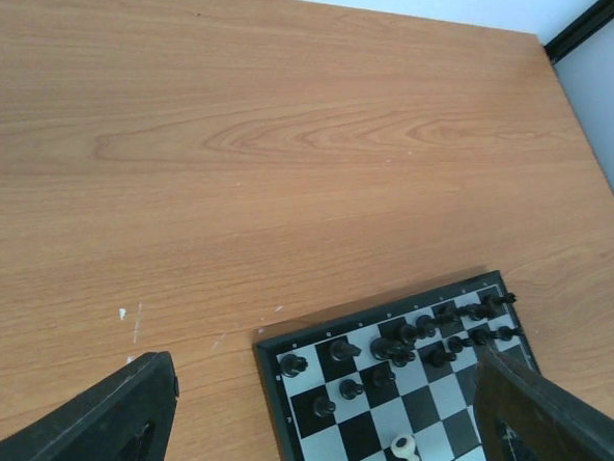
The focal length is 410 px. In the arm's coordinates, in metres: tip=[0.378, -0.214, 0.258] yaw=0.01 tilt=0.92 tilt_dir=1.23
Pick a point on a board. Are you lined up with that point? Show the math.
Board: at (425, 404)
Going straight down, the gripper lands at: (192, 397)
Offset right in the picture ≈ 0.195 m
Offset up in the picture ≈ -0.004 m
Picture right, in the arm's axes = (cos(yaw), sin(yaw)) = (cos(0.01), sin(0.01)) = (1.000, 0.010)
Picture up, in the arm's axes = (-sin(yaw), cos(yaw)) = (-0.010, 1.000)
Move = offset right · picture right + offset up · picture up = 0.195 · (1.000, 0.010) + (-0.004) · (-0.010, 1.000) = (0.195, -0.002) m
Goal = tip + move = (0.378, -0.214) + (0.195, -0.002) = (0.573, -0.216) m
Distance to move = √(0.195² + (-0.002)²) = 0.195 m
Lined up (within 0.02 m)? 0.195 ≥ 0.02, so no
